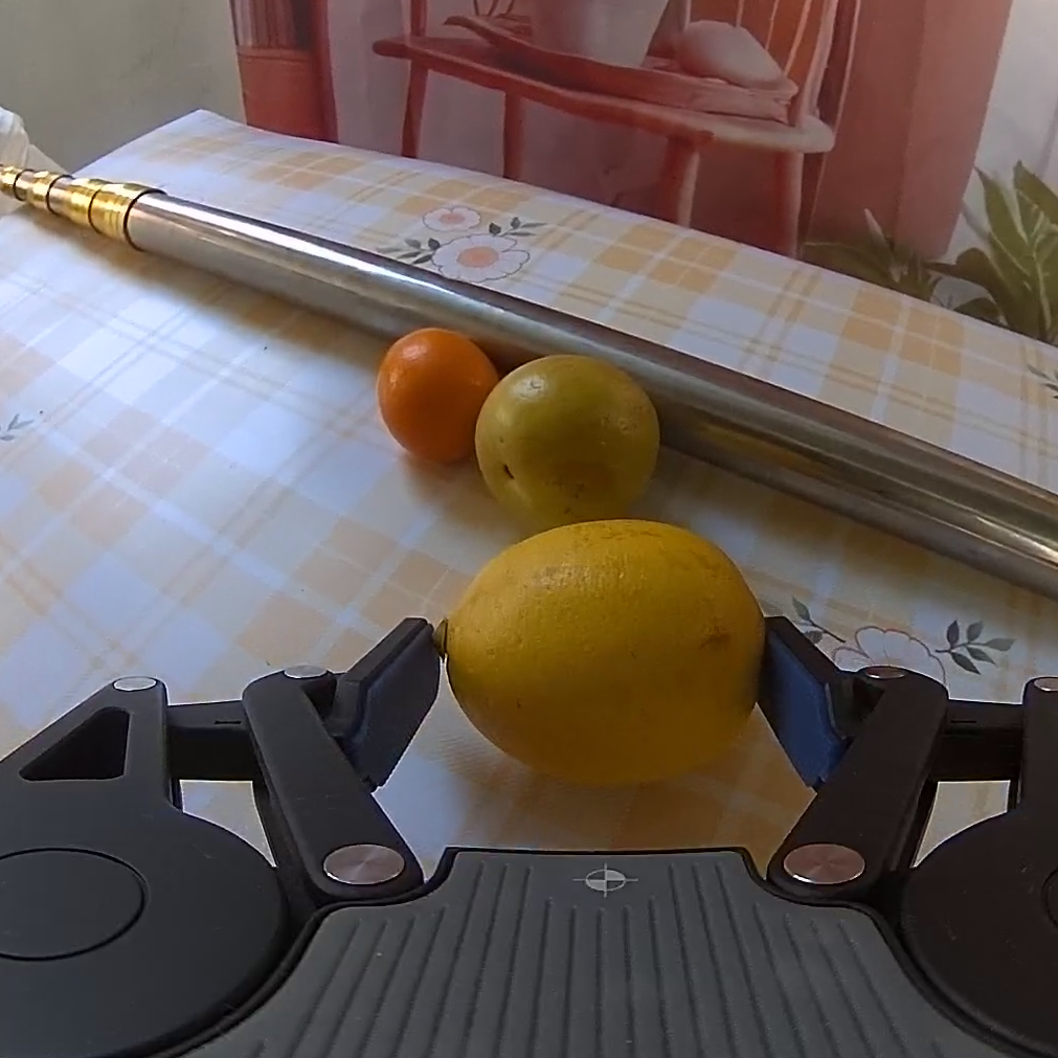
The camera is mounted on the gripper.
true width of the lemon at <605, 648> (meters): 0.054
